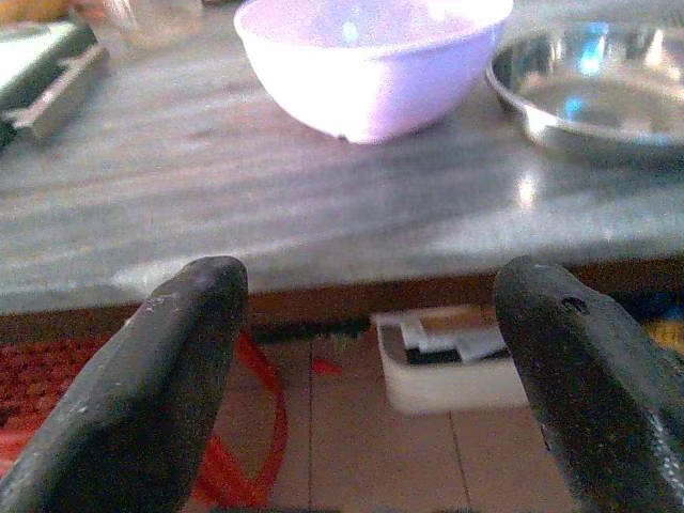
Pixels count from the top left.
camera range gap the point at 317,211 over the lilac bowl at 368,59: 27 millimetres.
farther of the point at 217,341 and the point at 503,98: The point at 503,98.
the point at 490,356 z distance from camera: 675 millimetres.
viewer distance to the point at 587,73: 248 millimetres.
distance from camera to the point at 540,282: 85 millimetres.
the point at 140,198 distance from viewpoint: 217 millimetres.
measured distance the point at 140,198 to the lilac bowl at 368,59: 131 millimetres.
